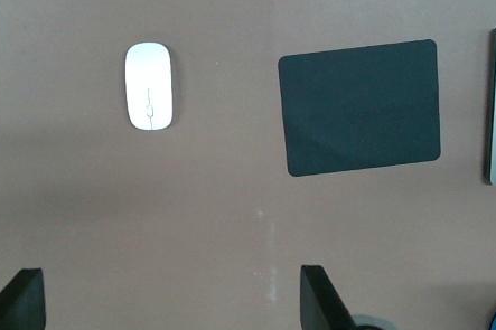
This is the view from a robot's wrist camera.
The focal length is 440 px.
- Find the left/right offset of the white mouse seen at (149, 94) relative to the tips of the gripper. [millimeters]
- Roughly 58 millimeters left for the white mouse seen at (149, 94).
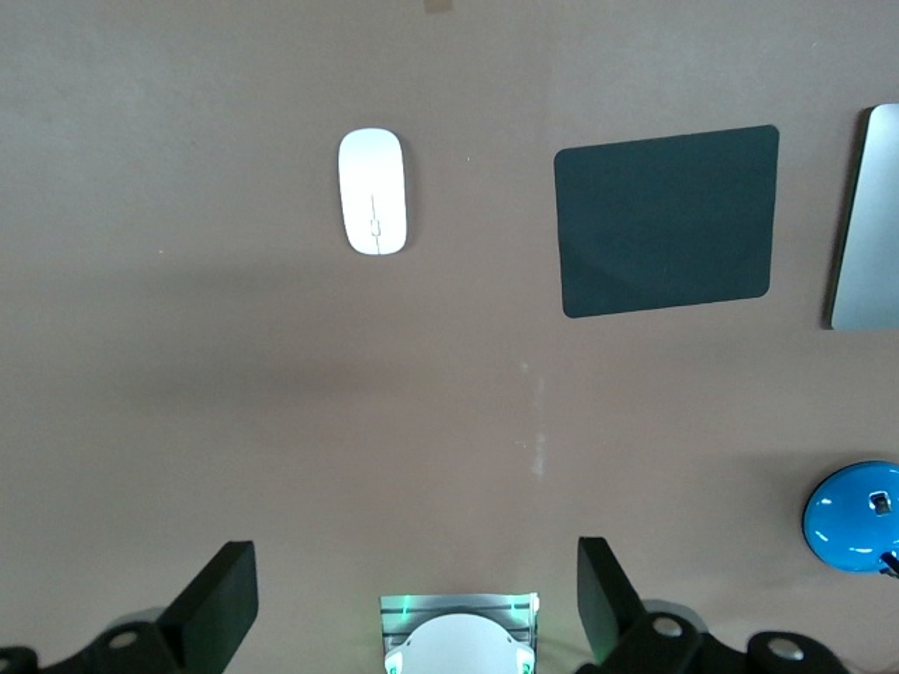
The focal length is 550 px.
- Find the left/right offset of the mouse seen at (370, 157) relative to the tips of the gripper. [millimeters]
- Roughly 66 millimeters left for the mouse seen at (370, 157).
